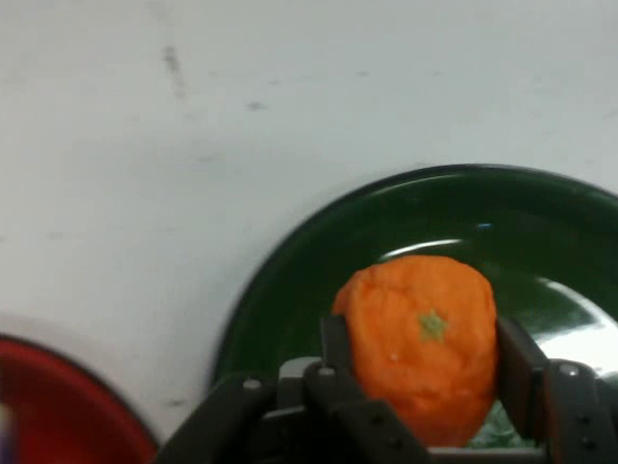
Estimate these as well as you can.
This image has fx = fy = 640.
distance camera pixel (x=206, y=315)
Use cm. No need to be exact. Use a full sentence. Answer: The camera is separated from pixel (x=206, y=315) by 30 cm.
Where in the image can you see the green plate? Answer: (x=322, y=279)
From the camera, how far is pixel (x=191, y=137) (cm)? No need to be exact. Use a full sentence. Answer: Pixel (x=191, y=137) sits 34 cm from the camera.
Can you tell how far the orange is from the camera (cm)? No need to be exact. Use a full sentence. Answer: The distance from the camera to the orange is 16 cm.
